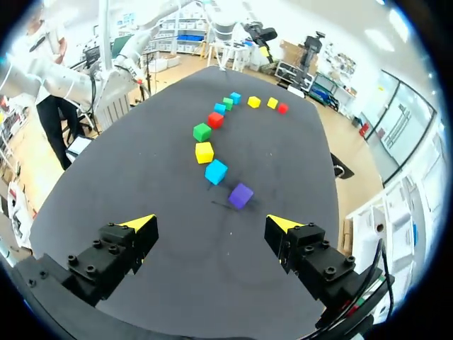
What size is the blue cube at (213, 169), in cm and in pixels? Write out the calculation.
Actual size ~ 3.7 cm
Endpoints: (208, 164), (222, 178)
Apparent size = sqrt((222 - 208)**2 + (178 - 164)**2) = 20 px
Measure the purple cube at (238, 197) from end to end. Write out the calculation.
Actual size ~ 3.9 cm
Endpoints: (233, 204), (247, 187)
Apparent size = sqrt((247 - 233)**2 + (204 - 187)**2) = 22 px
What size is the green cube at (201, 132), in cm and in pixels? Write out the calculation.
Actual size ~ 4.2 cm
Endpoints: (195, 126), (208, 138)
Apparent size = sqrt((208 - 195)**2 + (138 - 126)**2) = 18 px
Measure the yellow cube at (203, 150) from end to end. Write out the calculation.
Actual size ~ 4.1 cm
Endpoints: (203, 142), (205, 162)
Apparent size = sqrt((205 - 203)**2 + (162 - 142)**2) = 20 px
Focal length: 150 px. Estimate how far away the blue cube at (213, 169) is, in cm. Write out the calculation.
Distance from the camera = focal length * actual size / apparent size = 150 * 3.7 / 20 = 27.8 cm
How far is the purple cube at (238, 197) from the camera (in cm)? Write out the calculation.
Distance from the camera = focal length * actual size / apparent size = 150 * 3.9 / 22 = 26.6 cm
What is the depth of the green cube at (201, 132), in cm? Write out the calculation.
Distance from the camera = focal length * actual size / apparent size = 150 * 4.2 / 18 = 35.0 cm
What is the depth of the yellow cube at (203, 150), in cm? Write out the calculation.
Distance from the camera = focal length * actual size / apparent size = 150 * 4.1 / 20 = 30.8 cm
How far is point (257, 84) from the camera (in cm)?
65.0
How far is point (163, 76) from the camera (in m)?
2.233
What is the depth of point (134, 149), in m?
0.315
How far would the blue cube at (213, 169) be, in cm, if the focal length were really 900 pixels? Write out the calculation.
Distance from the camera = focal length * actual size / apparent size = 900 * 3.7 / 20 = 166.5 cm
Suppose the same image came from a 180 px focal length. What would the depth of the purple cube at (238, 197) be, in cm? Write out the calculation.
Distance from the camera = focal length * actual size / apparent size = 180 * 3.9 / 22 = 31.9 cm
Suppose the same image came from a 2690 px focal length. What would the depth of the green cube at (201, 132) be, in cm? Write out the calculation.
Distance from the camera = focal length * actual size / apparent size = 2690 * 4.2 / 18 = 627.7 cm
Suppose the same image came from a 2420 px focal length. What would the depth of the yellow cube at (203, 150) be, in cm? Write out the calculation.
Distance from the camera = focal length * actual size / apparent size = 2420 * 4.1 / 20 = 496.1 cm
